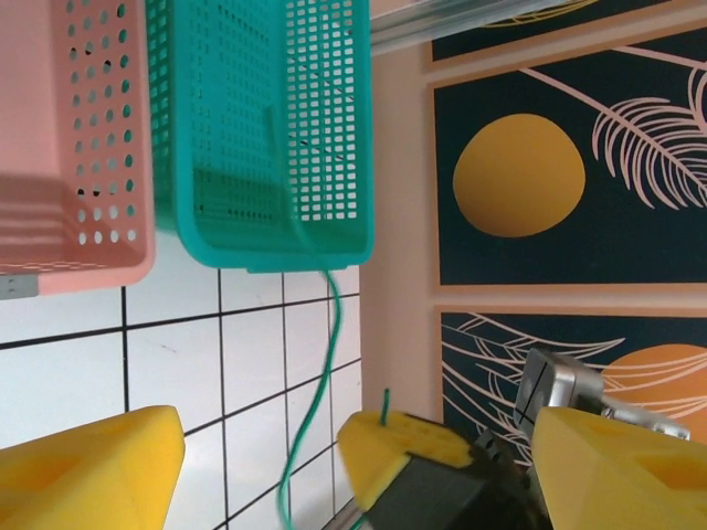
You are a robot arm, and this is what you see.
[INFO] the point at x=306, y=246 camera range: 0.43 m
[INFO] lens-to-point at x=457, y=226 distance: 0.67 m
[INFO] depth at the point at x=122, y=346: 0.33 m
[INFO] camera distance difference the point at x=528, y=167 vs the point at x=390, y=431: 0.40 m
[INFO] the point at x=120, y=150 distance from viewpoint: 0.26 m
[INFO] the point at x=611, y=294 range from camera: 0.57 m
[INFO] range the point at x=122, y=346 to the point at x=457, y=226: 0.49 m
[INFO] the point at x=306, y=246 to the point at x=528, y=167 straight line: 0.37 m
